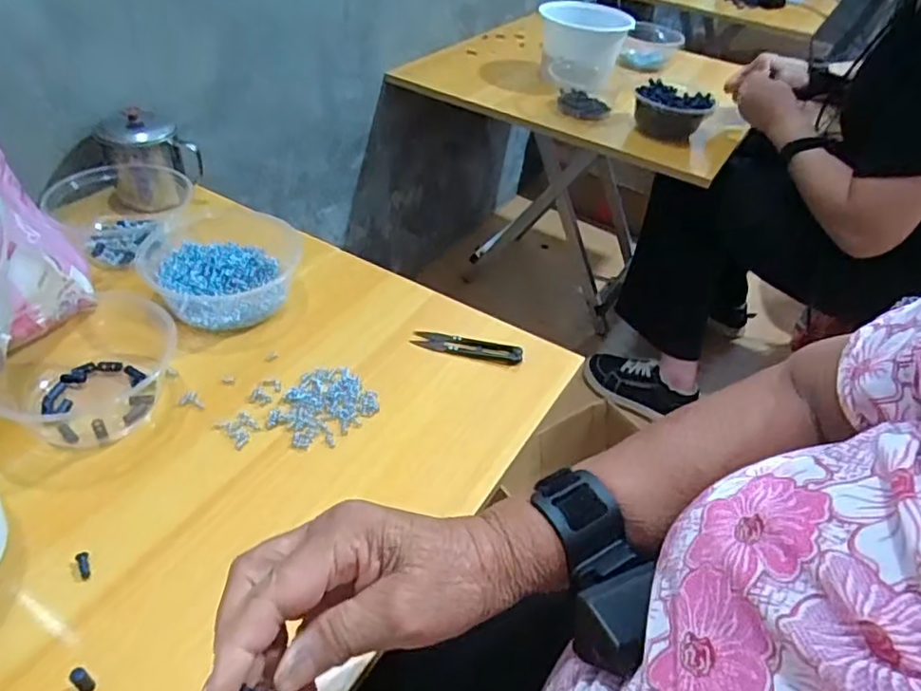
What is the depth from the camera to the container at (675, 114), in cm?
99.4
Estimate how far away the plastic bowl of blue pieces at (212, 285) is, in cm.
61.0
